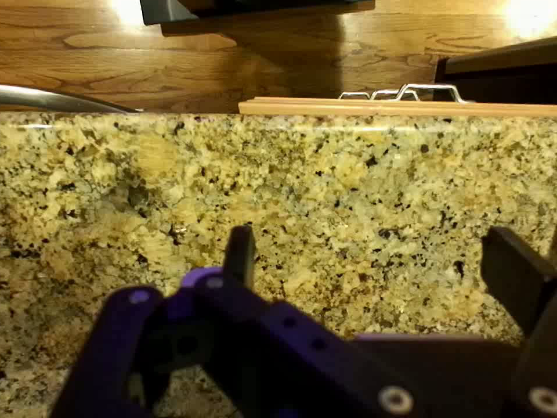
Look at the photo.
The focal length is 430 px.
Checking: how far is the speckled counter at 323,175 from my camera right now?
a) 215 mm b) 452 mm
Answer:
b) 452 mm
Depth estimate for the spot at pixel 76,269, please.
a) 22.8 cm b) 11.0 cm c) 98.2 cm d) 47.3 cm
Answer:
d) 47.3 cm
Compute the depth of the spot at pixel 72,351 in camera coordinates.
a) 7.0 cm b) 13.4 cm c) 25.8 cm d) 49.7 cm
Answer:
d) 49.7 cm
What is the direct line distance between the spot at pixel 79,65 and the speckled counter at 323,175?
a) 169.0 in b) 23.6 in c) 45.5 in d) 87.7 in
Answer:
c) 45.5 in
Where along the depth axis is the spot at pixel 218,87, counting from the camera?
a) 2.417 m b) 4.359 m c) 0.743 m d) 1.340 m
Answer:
d) 1.340 m
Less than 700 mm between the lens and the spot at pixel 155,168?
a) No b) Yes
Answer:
b) Yes
